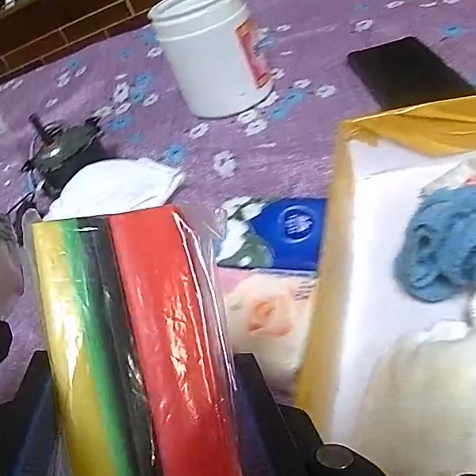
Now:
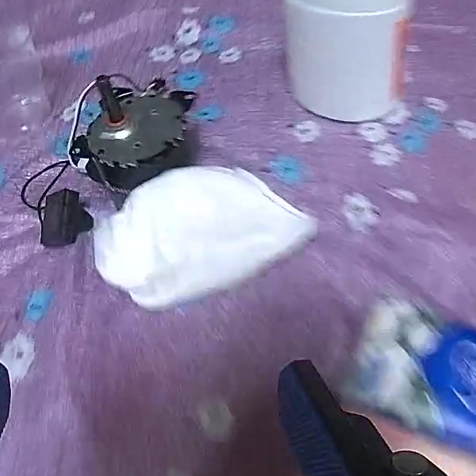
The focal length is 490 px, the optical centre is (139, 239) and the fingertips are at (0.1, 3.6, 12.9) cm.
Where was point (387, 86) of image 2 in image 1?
[249, 79]
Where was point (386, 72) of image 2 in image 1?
[244, 67]
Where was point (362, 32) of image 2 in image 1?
[212, 43]
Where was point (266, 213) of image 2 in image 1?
[153, 177]
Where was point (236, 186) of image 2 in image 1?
[133, 165]
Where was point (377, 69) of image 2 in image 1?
[235, 67]
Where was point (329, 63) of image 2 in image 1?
[198, 74]
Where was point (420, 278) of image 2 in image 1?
[271, 190]
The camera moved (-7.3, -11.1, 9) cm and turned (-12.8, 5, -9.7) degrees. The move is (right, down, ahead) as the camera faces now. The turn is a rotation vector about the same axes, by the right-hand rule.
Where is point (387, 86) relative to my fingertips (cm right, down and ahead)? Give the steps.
In image 1: (249, 79)
Lens distortion: too large to triangulate
Depth by eye ≈ 28.4 cm
Right of the camera ≈ 16.5 cm
Down from the camera ≈ -10.1 cm
Offset = (right, down, depth) - fingertips = (16.5, -10.1, 28.4) - (0.1, 3.6, 12.9) = (16.4, -13.7, 15.5) cm
Between the fingers? no
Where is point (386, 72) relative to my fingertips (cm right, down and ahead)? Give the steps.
In image 1: (244, 67)
Lens distortion: too large to triangulate
Depth by eye ≈ 27.4 cm
Right of the camera ≈ 16.0 cm
Down from the camera ≈ -10.8 cm
Offset = (right, down, depth) - fingertips = (16.0, -10.8, 27.4) - (0.1, 3.6, 12.9) = (15.9, -14.4, 14.5) cm
Between the fingers? no
